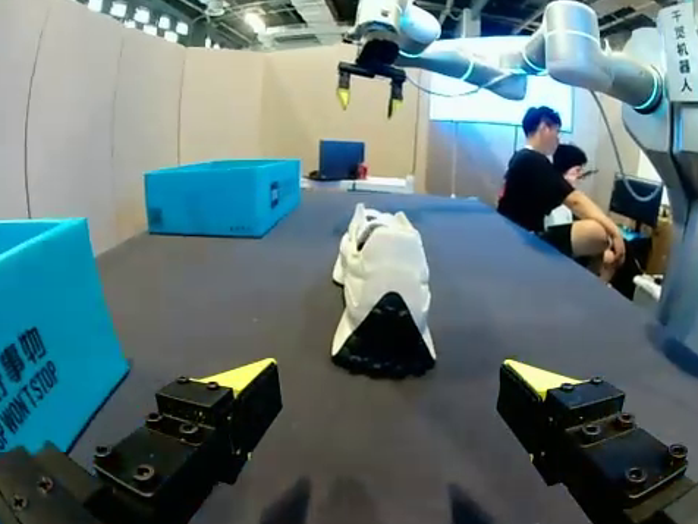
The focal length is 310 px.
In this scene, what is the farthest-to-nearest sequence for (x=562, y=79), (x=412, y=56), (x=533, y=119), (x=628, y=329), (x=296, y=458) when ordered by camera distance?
(x=533, y=119), (x=412, y=56), (x=562, y=79), (x=628, y=329), (x=296, y=458)

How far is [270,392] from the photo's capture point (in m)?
0.098

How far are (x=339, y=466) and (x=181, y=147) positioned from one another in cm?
277.1

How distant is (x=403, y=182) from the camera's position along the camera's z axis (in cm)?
206.8

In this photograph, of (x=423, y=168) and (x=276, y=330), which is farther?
(x=423, y=168)

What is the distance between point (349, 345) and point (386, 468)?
0.109m

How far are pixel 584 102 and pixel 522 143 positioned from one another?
2.618 feet

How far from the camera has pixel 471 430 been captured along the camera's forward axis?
0.613 ft

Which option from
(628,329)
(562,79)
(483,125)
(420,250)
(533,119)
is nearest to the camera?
(420,250)

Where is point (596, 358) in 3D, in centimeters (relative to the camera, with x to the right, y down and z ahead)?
(25.2, 10.7, 23.6)

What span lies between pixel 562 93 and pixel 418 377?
1980 mm

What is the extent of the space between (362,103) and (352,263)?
8.055 ft

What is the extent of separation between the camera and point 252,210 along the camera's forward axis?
1.927 feet

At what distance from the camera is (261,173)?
1.913ft

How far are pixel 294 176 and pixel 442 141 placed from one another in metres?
1.729

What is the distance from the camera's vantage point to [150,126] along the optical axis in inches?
74.76

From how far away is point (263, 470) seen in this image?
158 mm

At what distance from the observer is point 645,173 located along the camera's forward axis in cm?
185.7

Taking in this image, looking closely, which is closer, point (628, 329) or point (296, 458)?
point (296, 458)

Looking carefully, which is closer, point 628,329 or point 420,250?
point 420,250

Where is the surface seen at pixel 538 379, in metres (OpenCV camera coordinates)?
(0.057, 0.037, 0.078)

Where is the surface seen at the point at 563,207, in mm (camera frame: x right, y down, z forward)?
(1025, -256, 1217)

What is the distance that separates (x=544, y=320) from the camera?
0.318m
